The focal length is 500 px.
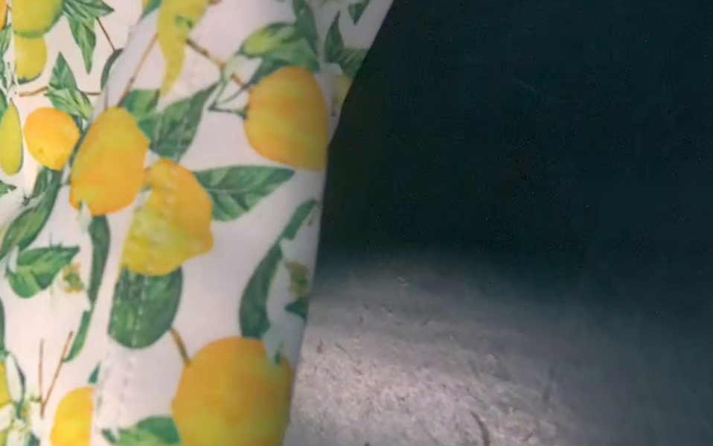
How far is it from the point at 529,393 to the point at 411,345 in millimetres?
35

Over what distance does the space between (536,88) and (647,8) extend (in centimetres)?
2.8

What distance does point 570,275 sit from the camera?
0.155 metres

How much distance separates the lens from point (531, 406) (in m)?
0.161

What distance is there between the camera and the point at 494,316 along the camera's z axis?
0.528 ft

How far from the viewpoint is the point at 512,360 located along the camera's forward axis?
16.1cm

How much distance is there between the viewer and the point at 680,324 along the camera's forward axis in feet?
0.493

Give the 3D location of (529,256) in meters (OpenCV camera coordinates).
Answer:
(0.047, 0.010, 0.157)

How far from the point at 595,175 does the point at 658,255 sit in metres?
0.024

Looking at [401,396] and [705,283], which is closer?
[705,283]

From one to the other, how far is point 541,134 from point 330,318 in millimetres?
81

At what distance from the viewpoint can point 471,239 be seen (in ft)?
0.525

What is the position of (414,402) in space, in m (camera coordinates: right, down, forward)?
(0.017, 0.055, 0.169)

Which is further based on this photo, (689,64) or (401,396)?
(401,396)

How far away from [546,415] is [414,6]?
0.389 feet

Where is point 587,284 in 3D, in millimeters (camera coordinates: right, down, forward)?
(61, 16, 154)

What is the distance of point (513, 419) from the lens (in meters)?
0.162

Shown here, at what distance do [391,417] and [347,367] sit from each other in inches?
0.82

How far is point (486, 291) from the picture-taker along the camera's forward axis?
16.1 cm

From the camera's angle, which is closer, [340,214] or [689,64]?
[689,64]

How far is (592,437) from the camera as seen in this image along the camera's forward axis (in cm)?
15.7
